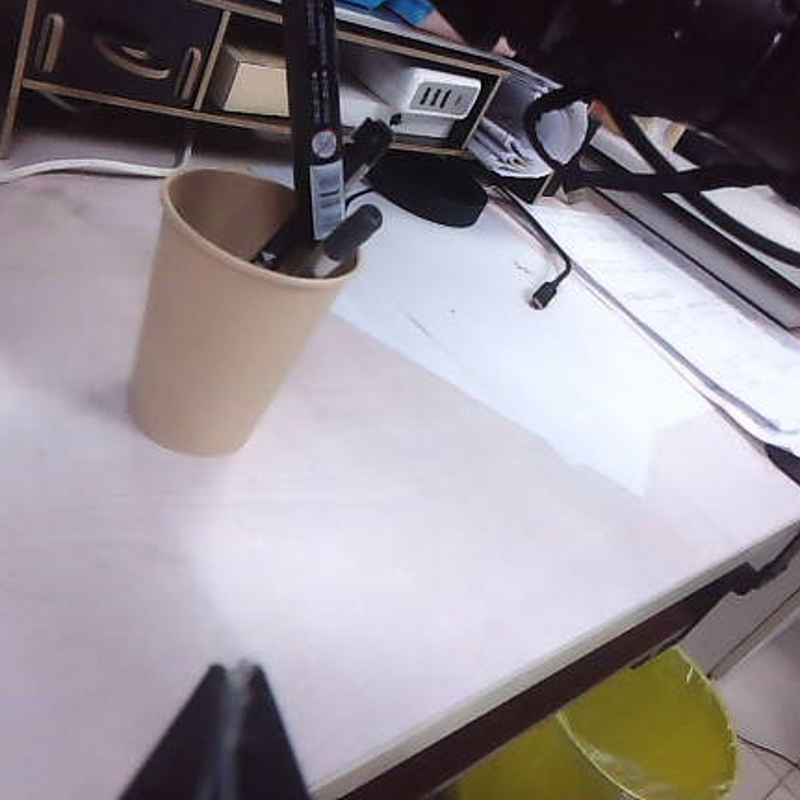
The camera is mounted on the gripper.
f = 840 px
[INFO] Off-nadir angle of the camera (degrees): 58
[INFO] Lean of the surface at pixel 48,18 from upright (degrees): 1
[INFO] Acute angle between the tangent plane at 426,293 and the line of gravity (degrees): 90
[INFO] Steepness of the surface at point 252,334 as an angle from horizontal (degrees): 82
